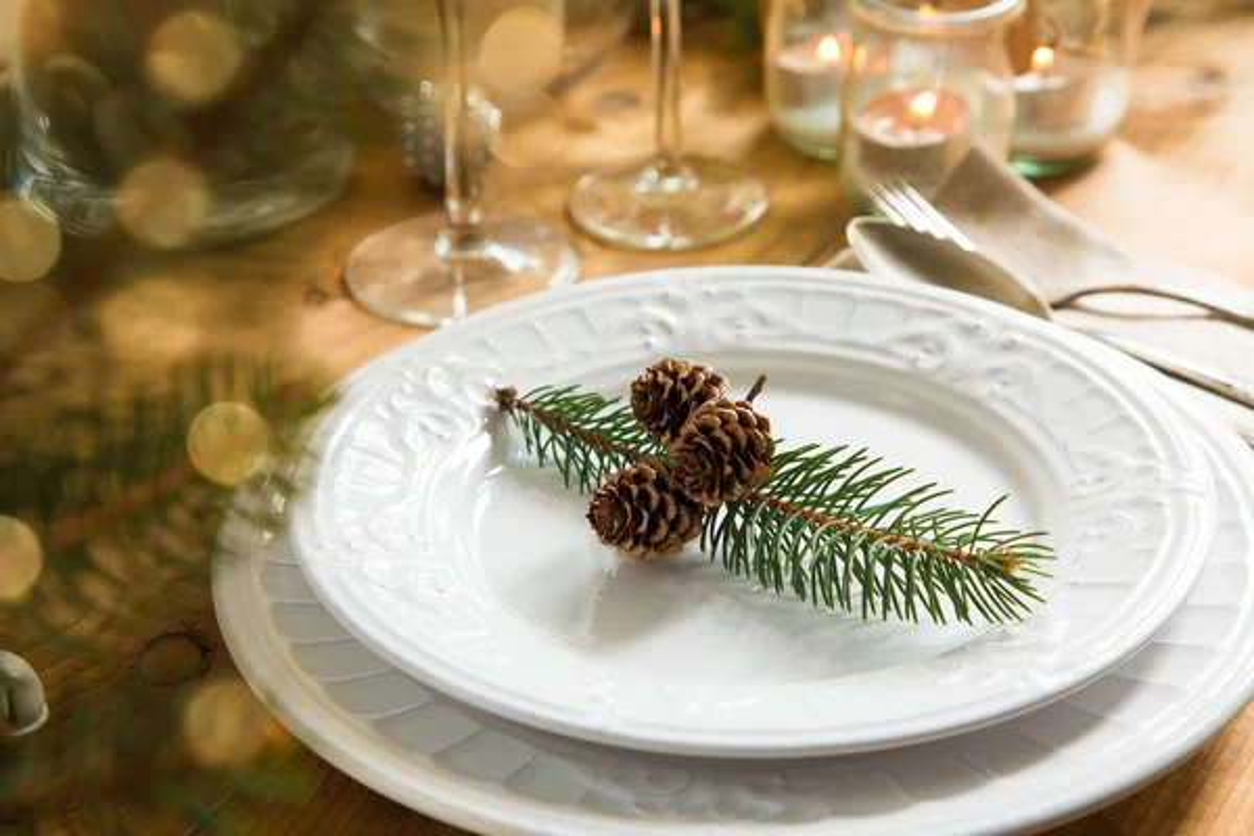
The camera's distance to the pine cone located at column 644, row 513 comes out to 0.51 m.
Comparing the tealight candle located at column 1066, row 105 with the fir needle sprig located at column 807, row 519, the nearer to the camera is the fir needle sprig.
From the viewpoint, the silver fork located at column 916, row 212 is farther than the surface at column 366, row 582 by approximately 0.18 m.
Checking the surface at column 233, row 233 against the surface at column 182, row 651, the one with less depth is the surface at column 233, row 233.
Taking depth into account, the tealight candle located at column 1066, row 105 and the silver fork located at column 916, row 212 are 0.10 m apart.
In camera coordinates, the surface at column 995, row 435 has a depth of 0.57 m.
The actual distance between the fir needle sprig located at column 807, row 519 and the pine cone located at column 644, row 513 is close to 0.04 m.
